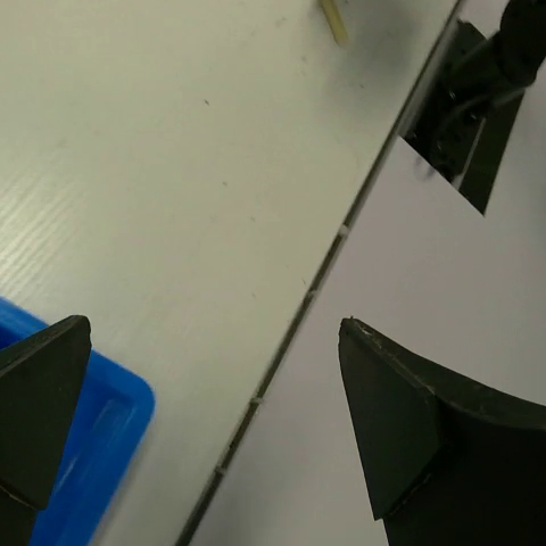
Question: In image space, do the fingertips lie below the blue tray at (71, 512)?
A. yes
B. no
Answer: B

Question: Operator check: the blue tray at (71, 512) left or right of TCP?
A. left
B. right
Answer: A

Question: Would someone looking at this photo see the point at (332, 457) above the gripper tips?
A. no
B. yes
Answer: A

